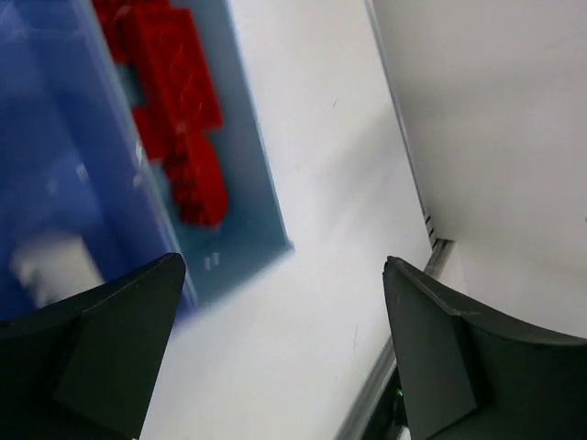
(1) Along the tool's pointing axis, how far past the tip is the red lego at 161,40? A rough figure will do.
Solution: 10 centimetres.
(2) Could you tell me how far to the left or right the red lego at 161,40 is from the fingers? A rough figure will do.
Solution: Left by 6 centimetres.
